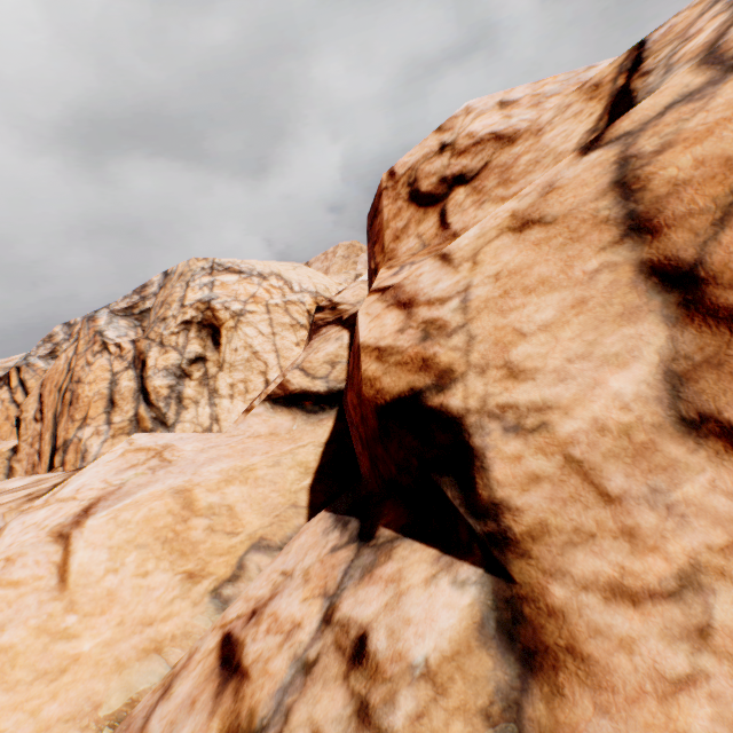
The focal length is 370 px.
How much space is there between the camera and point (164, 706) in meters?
2.95

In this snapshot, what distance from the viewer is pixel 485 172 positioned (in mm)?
5027

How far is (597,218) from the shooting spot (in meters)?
2.61

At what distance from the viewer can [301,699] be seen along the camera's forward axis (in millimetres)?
2129

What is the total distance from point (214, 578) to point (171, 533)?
0.90m

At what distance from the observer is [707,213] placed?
7.36ft

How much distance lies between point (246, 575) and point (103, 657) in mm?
1536

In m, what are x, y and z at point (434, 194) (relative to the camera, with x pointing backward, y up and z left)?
(-5.75, 2.71, -1.07)

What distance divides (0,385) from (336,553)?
39046mm

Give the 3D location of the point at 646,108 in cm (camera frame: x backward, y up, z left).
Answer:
(-294, 207, -224)

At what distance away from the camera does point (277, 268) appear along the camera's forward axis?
66.7ft

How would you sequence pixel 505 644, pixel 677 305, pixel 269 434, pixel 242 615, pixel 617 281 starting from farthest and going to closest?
pixel 269 434, pixel 242 615, pixel 617 281, pixel 677 305, pixel 505 644

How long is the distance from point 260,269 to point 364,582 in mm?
19417

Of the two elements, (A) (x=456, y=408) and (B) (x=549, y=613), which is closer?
(B) (x=549, y=613)

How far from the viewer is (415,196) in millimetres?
6074

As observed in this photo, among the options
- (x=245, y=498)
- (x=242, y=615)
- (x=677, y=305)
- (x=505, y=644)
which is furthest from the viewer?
(x=245, y=498)

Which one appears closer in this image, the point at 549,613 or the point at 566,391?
the point at 549,613

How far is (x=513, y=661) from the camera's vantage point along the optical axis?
6.35 ft

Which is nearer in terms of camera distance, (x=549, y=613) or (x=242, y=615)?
(x=549, y=613)

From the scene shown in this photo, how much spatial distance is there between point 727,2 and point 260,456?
7.47 m

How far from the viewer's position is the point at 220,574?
4.56 meters

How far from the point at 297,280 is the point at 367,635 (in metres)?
19.0

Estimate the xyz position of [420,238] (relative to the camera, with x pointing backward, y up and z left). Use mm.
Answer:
(-5629, 1961, -836)
